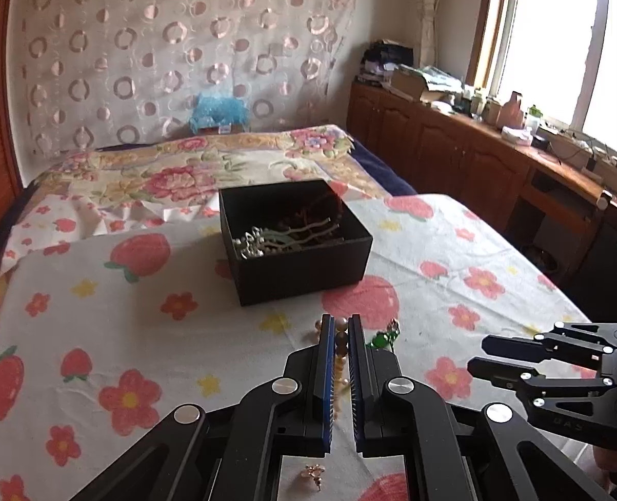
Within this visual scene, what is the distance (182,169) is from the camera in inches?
44.50

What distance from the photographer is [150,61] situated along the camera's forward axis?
1.510m

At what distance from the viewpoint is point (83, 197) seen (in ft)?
2.809

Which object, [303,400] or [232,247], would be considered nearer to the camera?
[303,400]

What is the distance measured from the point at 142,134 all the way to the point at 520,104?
2250 millimetres

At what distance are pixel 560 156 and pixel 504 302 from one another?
145.1cm

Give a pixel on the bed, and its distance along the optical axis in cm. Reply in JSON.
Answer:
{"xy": [86, 307], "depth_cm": 25.5}

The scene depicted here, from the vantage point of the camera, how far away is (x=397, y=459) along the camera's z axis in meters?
0.179

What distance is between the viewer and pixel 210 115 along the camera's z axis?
1852 mm

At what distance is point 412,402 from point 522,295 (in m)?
0.352

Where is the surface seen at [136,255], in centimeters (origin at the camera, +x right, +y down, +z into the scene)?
(-19.8, 0.6, 32.4)

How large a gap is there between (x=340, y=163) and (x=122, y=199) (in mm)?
866

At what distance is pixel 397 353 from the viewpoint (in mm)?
255

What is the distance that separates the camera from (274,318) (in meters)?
0.277

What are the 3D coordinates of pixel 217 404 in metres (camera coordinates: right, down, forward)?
(-0.069, 0.112, 0.206)

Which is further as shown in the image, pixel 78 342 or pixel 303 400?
pixel 78 342

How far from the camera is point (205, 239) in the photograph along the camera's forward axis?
0.358 metres

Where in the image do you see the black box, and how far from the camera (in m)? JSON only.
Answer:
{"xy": [301, 256], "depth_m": 0.269}

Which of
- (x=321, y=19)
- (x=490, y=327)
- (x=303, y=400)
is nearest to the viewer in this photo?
(x=303, y=400)
